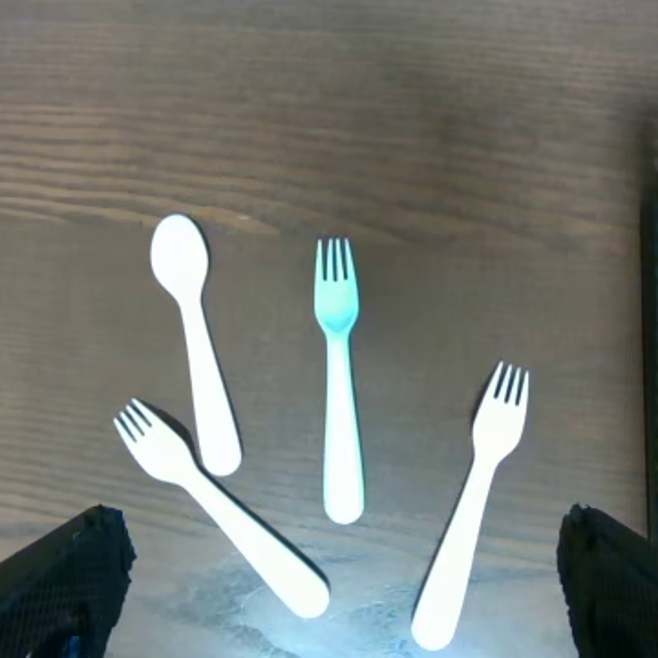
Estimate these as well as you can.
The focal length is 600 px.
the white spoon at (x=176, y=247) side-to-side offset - 10 cm left
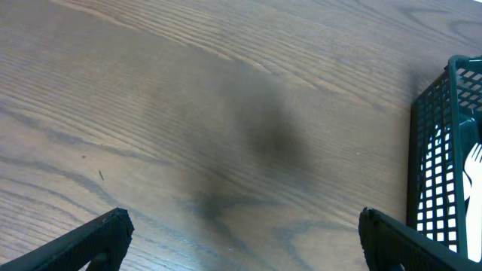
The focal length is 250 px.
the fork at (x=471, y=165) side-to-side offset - 31 cm right
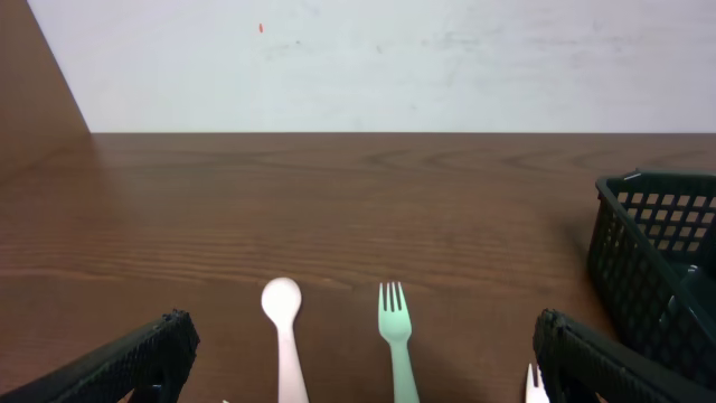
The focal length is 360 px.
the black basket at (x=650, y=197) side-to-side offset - 26 cm right
